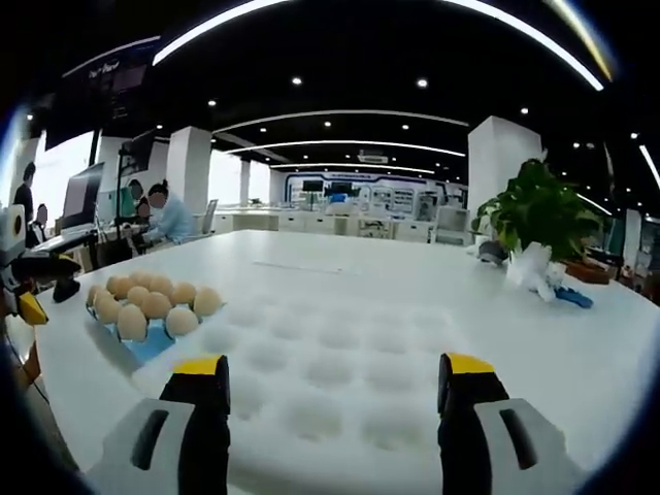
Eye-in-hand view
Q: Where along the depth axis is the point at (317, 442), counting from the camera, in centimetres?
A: 9.9
